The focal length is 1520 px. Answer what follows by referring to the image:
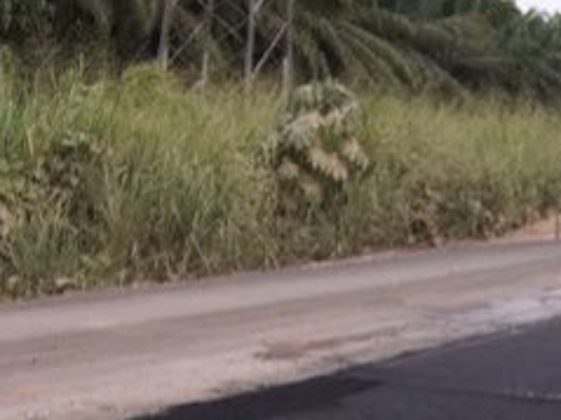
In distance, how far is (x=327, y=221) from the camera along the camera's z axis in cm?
1975

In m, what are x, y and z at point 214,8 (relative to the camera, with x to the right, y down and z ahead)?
(-1.61, -5.01, 38.24)

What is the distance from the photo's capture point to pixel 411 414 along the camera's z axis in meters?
8.42

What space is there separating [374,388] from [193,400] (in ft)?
3.86

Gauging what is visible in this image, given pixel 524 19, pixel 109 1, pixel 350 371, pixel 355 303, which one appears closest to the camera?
pixel 350 371

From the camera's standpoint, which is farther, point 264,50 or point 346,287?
point 264,50

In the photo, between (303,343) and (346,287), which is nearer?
(303,343)

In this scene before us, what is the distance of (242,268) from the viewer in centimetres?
1766

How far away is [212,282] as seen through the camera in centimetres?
1611

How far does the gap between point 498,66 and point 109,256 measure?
41890mm

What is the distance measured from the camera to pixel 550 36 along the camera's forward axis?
68.1m

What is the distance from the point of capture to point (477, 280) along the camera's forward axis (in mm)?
17020

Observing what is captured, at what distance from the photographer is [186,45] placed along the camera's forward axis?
116 feet

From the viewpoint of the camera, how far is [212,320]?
1277 centimetres

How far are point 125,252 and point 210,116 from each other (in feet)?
10.9

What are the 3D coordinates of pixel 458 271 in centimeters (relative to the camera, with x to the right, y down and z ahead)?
(215, 73, 1819)

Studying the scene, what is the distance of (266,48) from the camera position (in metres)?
39.7

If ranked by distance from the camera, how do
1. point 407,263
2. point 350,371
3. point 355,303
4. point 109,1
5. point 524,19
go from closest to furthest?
point 350,371, point 355,303, point 407,263, point 109,1, point 524,19

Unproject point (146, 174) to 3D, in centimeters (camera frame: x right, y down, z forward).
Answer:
(-141, -37, 1636)

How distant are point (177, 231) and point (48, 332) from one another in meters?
5.14

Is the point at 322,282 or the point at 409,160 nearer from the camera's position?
the point at 322,282

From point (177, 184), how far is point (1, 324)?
5.05 m

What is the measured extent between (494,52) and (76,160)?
42.0 meters
